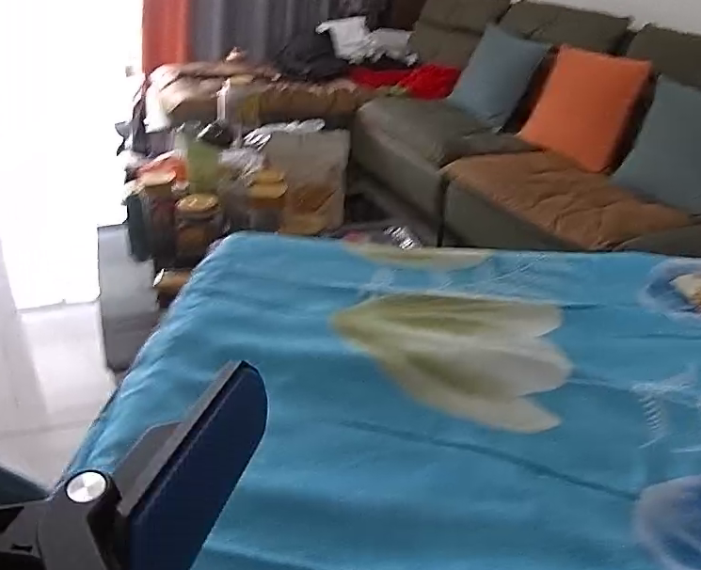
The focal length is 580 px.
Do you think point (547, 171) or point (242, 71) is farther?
point (242, 71)

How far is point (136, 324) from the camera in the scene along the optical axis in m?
0.91

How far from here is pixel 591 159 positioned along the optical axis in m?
1.74

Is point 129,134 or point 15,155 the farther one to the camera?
point 15,155

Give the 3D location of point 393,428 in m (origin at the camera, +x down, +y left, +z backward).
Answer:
(0.076, -0.020, -0.299)

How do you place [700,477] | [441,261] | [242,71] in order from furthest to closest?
[242,71]
[441,261]
[700,477]

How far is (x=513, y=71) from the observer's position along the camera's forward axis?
207.8 centimetres

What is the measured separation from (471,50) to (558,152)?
0.92 m

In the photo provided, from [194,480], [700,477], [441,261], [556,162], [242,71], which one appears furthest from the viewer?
[242,71]

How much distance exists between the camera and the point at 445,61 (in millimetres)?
2612

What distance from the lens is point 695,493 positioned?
0.807 ft

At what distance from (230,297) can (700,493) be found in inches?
12.53

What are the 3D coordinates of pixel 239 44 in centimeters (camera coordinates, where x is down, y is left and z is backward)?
(-146.7, 76.1, -340.0)

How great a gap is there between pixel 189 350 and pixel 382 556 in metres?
0.17

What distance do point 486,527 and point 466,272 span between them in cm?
24.1

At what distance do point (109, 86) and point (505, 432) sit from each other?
376.4 cm

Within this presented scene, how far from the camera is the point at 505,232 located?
1.57 meters

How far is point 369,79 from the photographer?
8.454 feet

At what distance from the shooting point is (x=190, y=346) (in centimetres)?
34.7

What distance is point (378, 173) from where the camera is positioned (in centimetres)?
224.0

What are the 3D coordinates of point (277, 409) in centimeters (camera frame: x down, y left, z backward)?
(6.7, 4.2, -30.8)

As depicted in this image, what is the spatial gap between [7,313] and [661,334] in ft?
5.94
